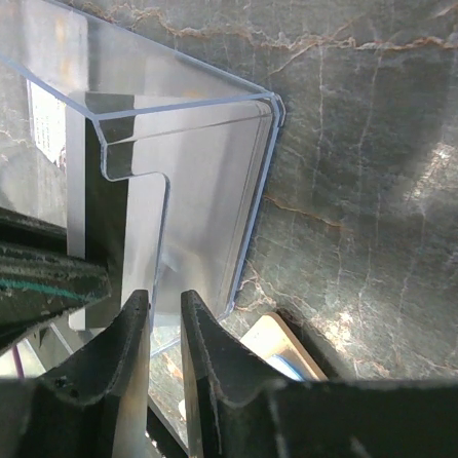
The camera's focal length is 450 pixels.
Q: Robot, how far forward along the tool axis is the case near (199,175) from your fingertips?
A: 0.019m.
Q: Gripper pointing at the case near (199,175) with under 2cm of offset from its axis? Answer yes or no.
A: No.
